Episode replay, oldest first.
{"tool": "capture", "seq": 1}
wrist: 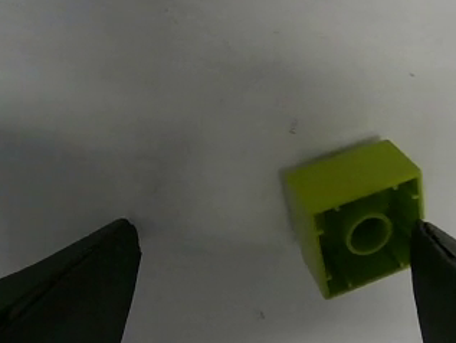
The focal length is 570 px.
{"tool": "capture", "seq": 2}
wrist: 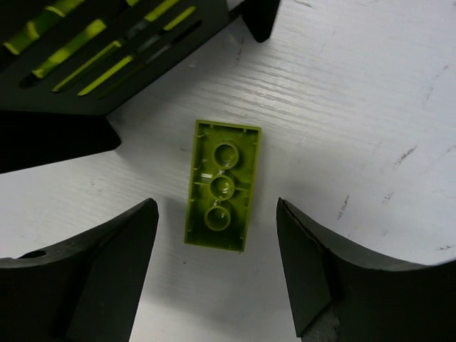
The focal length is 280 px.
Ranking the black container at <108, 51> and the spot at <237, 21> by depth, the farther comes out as the spot at <237, 21>.
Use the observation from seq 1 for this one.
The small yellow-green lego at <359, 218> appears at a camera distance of 14 cm.
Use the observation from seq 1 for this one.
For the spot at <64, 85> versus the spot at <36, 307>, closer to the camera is the spot at <36, 307>.
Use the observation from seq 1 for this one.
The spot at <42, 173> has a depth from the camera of 14 cm.
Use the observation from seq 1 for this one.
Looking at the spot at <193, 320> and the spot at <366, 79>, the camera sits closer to the spot at <366, 79>.
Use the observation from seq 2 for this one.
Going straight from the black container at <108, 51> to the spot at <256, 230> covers 12 cm.
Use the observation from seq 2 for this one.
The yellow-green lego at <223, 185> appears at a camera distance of 15 cm.
